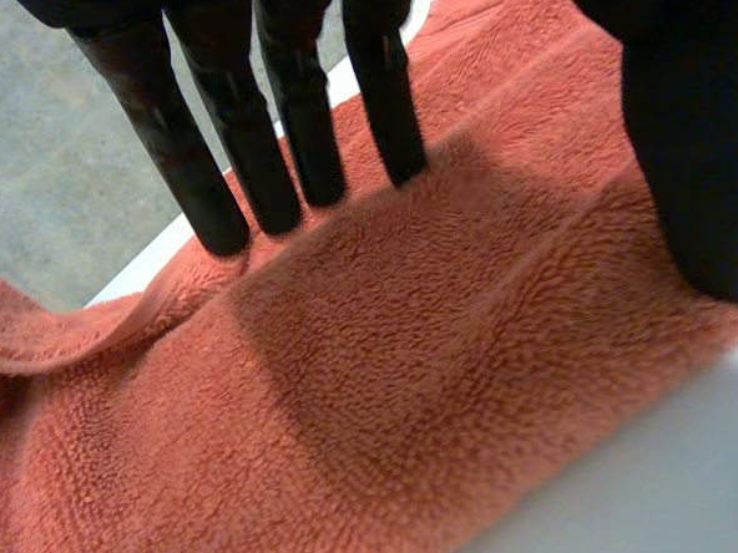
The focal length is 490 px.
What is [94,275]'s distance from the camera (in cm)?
51.6

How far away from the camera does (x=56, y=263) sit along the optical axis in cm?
49.7

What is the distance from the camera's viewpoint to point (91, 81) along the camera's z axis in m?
0.464

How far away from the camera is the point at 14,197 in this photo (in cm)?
46.4

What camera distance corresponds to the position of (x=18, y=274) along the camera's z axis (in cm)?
48.4

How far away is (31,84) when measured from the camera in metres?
0.445

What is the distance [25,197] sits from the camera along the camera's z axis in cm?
46.8

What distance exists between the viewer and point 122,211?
50.9 cm

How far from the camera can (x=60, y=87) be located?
17.94 inches

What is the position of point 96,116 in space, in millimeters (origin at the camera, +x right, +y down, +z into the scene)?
(-266, -156, 475)
